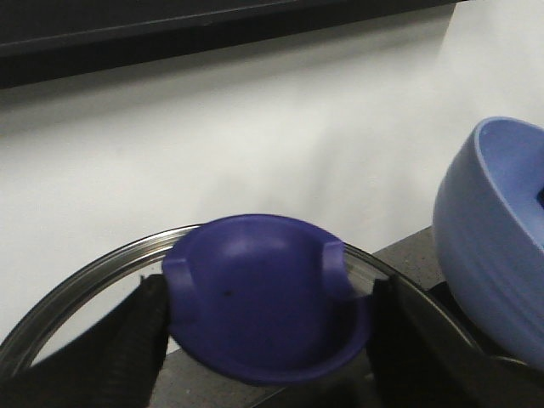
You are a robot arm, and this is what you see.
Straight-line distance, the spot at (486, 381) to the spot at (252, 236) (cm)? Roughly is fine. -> About 8 cm, straight-line.
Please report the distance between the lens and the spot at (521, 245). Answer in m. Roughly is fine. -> Estimated at 0.23 m.
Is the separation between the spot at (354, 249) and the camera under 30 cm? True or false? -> True.
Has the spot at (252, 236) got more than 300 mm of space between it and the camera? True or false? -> False.
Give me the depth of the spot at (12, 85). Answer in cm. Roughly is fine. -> 22 cm or so.
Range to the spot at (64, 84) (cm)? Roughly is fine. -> I'd say 29 cm.
